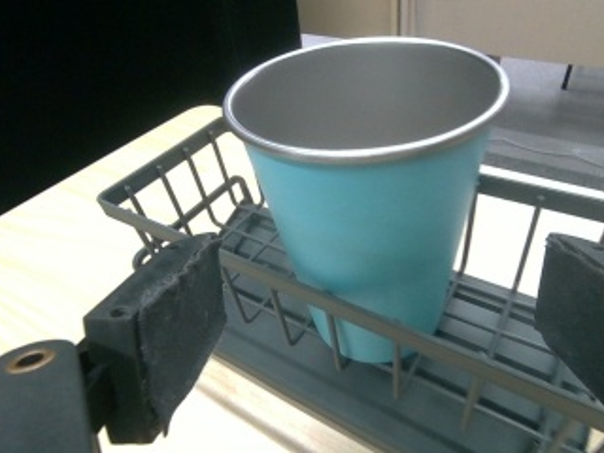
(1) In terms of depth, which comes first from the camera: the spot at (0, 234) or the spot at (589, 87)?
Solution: spot at (0, 234)
